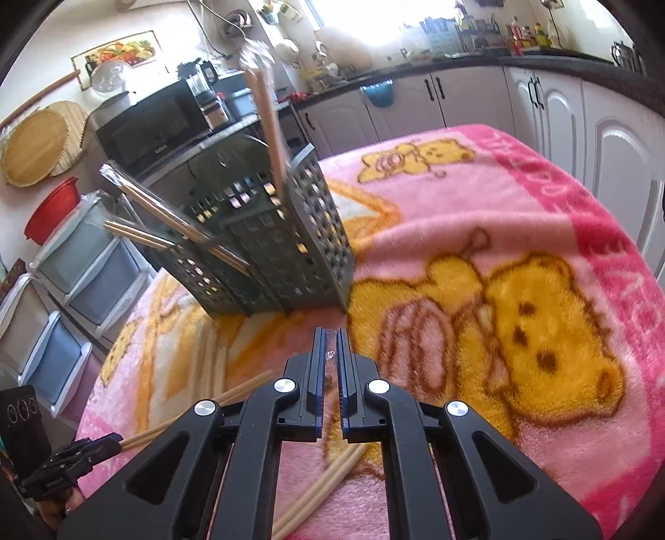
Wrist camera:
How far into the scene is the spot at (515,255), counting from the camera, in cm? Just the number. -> 17.3
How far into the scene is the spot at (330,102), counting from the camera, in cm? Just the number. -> 124.0
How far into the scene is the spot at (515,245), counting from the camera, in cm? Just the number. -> 17.6
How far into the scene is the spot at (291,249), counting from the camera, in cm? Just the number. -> 17.7
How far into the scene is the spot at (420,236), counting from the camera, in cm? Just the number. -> 22.5
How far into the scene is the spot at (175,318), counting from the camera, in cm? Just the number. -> 31.4
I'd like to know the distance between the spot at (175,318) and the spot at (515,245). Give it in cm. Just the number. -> 41.5
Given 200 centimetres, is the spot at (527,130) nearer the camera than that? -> Yes
